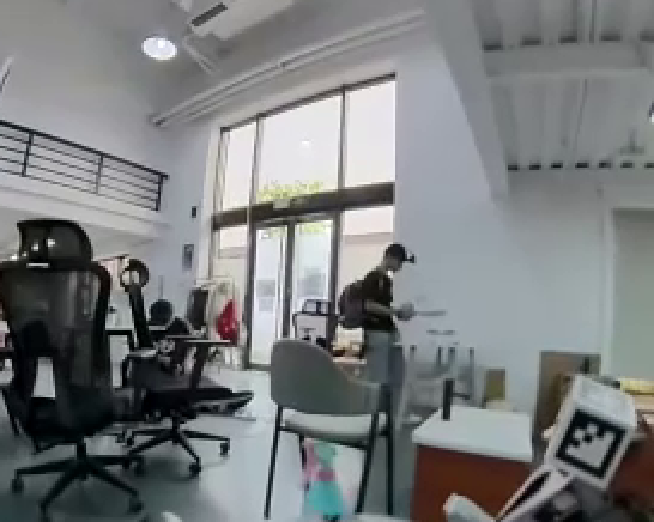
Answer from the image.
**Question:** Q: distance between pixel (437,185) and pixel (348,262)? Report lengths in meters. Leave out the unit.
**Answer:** 1.53

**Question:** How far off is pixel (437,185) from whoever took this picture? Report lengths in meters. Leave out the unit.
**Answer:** 4.23

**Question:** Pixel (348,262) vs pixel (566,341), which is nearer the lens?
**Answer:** pixel (566,341)

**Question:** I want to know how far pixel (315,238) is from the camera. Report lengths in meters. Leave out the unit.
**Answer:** 5.30

